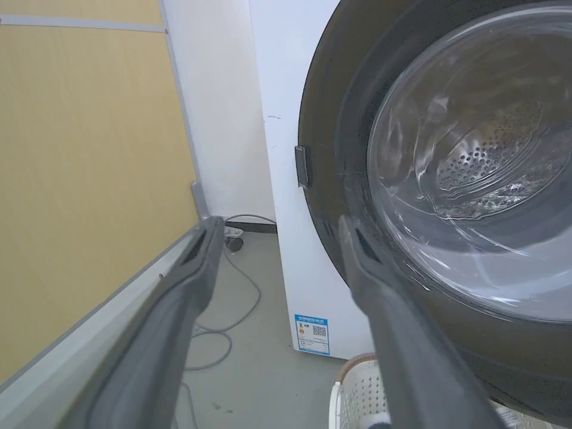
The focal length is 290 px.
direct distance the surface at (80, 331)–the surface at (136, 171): 46.8 centimetres
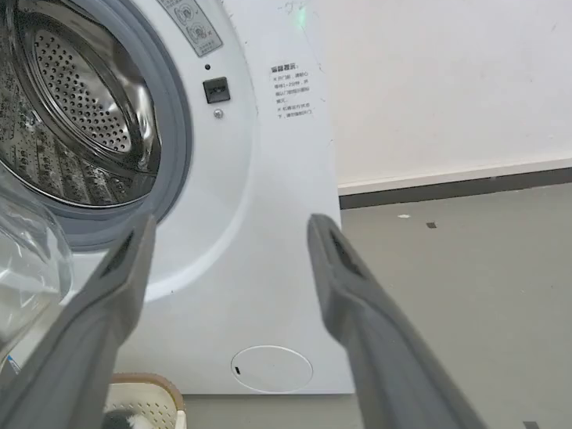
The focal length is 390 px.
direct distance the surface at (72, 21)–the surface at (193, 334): 59.1 centimetres
